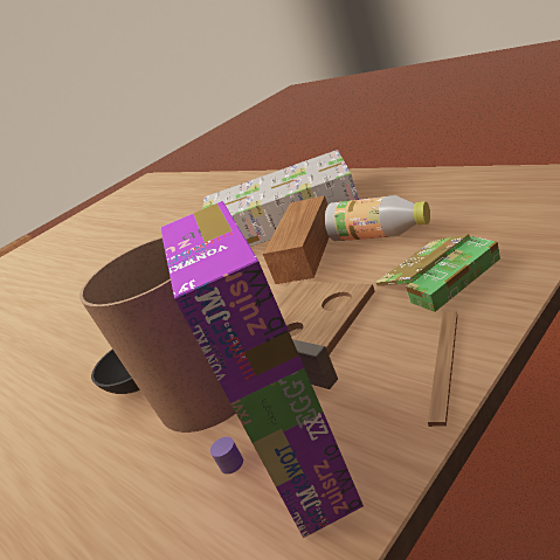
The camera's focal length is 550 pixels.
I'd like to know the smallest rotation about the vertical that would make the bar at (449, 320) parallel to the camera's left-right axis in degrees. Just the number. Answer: 70
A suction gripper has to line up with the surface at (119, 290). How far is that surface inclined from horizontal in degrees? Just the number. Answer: 89
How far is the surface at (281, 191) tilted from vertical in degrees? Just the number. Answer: 89
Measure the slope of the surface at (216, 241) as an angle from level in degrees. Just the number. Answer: 0
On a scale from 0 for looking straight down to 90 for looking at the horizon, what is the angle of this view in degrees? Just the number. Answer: 63
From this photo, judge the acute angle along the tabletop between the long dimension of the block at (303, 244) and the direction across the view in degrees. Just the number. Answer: 74
